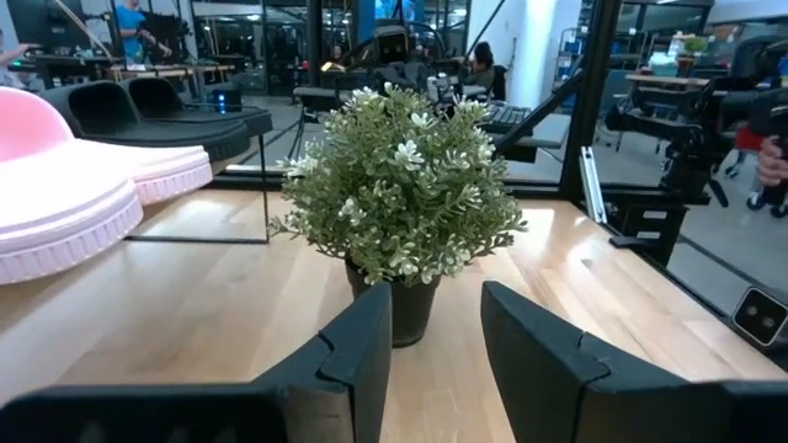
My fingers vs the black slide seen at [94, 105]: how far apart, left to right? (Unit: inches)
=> Just about 11 in to the left.
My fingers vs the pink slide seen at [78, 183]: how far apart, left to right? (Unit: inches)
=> Just about 7 in to the left.
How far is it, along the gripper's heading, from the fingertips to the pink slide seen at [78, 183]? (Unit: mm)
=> Close to 95 mm.
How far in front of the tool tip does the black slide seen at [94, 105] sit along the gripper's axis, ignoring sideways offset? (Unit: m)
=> It's 0.27 m.
